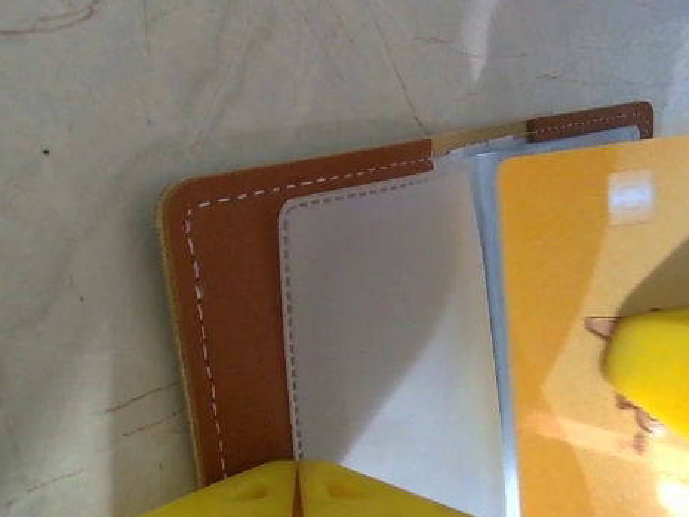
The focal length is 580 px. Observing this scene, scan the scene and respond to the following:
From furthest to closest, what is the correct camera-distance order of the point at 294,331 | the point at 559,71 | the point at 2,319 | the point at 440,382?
the point at 559,71 > the point at 440,382 > the point at 294,331 > the point at 2,319

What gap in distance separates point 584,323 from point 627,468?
0.035m

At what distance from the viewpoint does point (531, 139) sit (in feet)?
0.457

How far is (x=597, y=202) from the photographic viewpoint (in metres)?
0.123

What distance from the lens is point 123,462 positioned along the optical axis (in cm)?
7.6

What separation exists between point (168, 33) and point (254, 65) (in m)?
0.015

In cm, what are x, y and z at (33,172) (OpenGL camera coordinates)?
(-3.7, 1.0, -6.6)

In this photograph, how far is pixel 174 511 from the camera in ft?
0.232

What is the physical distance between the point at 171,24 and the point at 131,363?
1.84 inches

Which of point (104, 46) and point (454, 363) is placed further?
point (454, 363)

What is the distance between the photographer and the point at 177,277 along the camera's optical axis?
76mm

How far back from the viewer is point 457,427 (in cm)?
12.1

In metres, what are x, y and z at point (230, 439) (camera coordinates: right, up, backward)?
(-0.017, -0.026, -0.083)

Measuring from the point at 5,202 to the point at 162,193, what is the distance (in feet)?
0.065

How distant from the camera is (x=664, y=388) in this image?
120 mm

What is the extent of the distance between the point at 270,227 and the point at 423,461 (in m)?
0.059

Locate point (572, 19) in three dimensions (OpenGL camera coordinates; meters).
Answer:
(0.064, 0.067, -0.171)

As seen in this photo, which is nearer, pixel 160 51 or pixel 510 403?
pixel 160 51

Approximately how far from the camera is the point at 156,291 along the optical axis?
3.10 inches

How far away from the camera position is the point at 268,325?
88 mm

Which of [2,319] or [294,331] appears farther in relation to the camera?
[294,331]

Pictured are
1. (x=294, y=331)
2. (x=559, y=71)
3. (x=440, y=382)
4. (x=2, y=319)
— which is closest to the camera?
(x=2, y=319)
